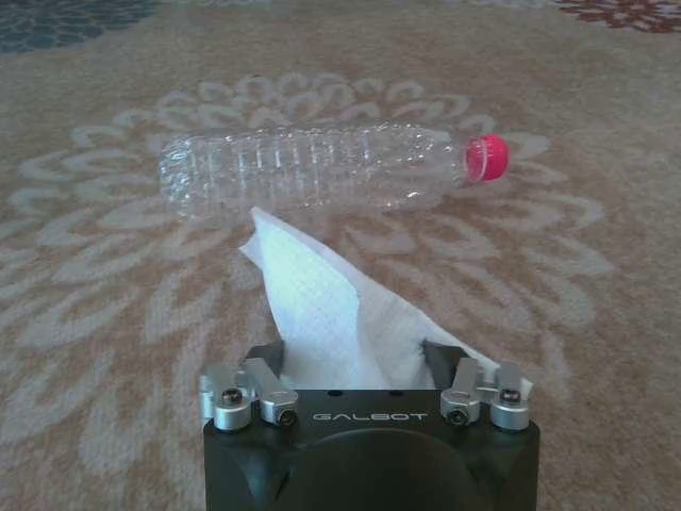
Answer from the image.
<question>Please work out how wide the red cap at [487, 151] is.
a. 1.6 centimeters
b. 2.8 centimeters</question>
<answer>b</answer>
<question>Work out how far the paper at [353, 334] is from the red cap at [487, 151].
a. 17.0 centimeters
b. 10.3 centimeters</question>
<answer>a</answer>
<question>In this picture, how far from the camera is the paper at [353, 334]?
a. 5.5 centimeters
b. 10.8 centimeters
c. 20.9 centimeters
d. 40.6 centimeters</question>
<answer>c</answer>
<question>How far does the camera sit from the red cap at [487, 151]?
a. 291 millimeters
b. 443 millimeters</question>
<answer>a</answer>
